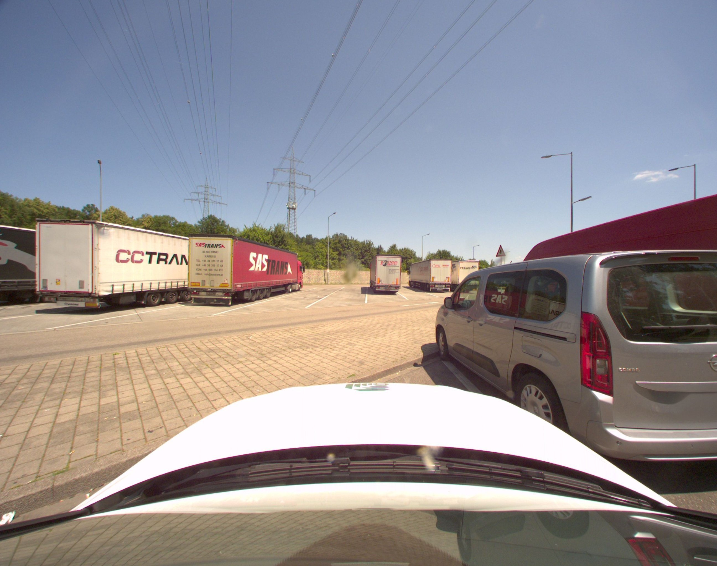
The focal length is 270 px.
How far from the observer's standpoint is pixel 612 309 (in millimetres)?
2214

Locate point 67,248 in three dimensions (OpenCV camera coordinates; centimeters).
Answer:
(-1259, -140, 1140)

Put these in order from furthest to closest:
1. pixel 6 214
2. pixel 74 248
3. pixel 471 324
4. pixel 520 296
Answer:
1. pixel 6 214
2. pixel 74 248
3. pixel 471 324
4. pixel 520 296

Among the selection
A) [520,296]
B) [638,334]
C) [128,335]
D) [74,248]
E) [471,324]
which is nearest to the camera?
[638,334]

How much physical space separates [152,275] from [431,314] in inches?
575

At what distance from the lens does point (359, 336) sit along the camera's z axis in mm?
6814

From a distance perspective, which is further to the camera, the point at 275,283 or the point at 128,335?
the point at 275,283

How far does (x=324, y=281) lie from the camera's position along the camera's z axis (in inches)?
1908

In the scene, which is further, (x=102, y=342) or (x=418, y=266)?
(x=418, y=266)

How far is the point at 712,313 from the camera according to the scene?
216 cm

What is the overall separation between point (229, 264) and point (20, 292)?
1109 centimetres

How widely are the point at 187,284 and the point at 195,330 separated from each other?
11042 mm

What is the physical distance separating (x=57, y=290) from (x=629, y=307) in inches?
701

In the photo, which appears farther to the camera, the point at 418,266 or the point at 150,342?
the point at 418,266

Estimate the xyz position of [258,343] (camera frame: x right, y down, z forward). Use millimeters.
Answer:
(-2350, 1381, 5990)

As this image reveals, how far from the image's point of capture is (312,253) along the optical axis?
2084 inches

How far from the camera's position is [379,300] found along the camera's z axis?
21402 millimetres

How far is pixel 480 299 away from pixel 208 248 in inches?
610

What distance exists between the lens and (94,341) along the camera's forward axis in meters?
6.89

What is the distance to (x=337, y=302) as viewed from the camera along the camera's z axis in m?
18.8

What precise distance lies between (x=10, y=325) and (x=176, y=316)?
4.75m

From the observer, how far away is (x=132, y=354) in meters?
5.03

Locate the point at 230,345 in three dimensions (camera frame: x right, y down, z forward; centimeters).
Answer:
(-293, 138, 589)
